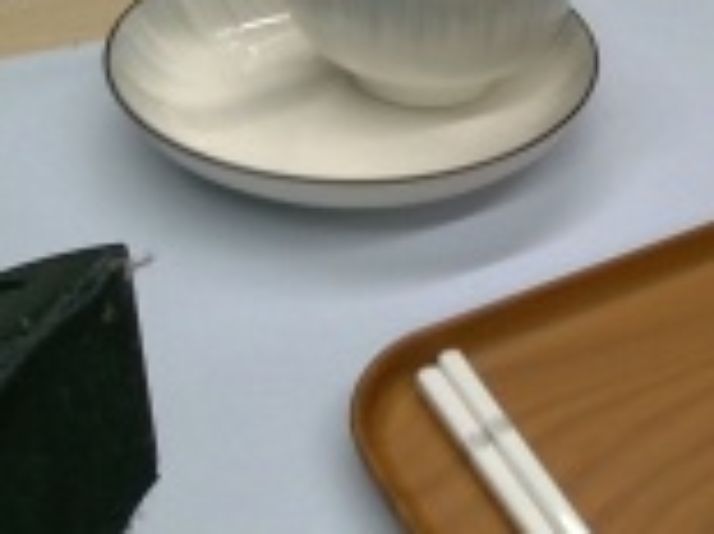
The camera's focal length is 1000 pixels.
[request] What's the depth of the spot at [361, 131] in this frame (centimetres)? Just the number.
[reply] 38.0
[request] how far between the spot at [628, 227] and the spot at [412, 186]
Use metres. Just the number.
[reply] 0.080
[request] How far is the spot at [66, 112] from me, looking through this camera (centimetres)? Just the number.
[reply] 41.0
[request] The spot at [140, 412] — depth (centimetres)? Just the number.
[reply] 9.5
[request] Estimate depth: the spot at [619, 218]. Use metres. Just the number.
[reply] 0.344
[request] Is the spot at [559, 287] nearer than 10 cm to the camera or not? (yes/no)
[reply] No.
